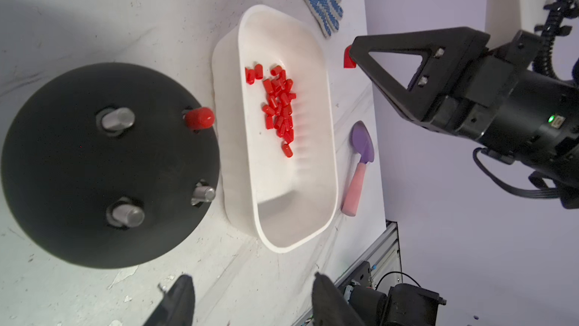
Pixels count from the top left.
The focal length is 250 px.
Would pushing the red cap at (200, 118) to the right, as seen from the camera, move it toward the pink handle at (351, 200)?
Yes.

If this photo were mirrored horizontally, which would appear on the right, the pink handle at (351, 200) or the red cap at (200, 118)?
The red cap.

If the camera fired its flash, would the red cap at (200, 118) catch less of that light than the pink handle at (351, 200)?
No.

